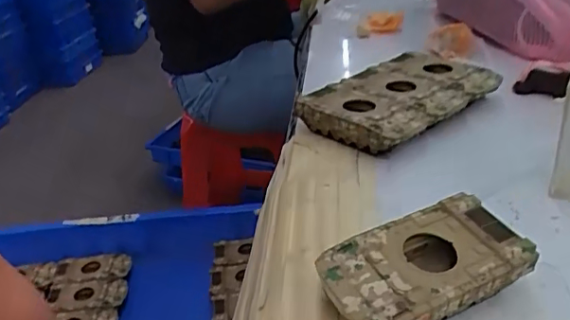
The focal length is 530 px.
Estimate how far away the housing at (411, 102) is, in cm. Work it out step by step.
Endpoints: (295, 113), (502, 77)
Physical size ≈ 16.8 cm
Size in the image = √((502 − 295)² + (113 − 77)²) = 210 px
Distance from the camera = focal length × physical size / size in the image = 530 × 16.8 / 210 = 42.4 cm
